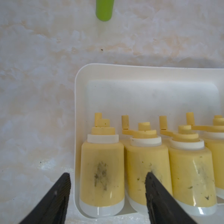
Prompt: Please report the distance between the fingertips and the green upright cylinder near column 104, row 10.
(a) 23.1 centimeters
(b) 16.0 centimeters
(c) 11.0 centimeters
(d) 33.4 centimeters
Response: (a)

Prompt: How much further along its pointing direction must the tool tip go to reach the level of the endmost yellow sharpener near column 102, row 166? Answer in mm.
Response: 19 millimeters.

